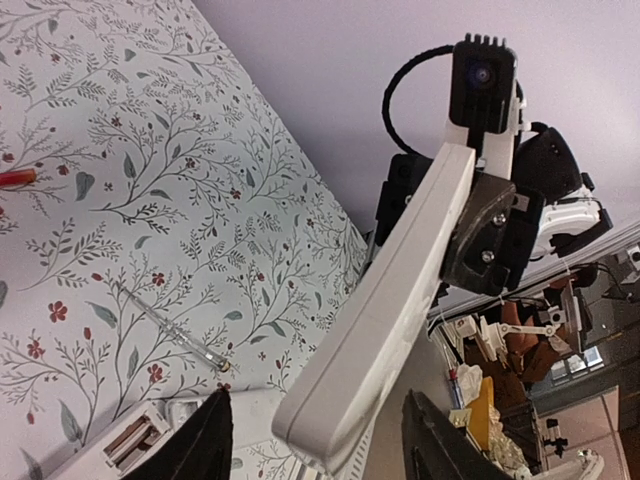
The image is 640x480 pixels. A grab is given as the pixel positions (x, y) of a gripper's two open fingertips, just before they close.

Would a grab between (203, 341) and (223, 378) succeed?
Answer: No

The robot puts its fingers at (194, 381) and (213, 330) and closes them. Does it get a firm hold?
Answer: Yes

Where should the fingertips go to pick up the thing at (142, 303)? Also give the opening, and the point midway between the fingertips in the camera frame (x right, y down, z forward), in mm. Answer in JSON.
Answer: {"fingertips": [[190, 366], [208, 337]], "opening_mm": 38, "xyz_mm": [-109, 108, 293]}

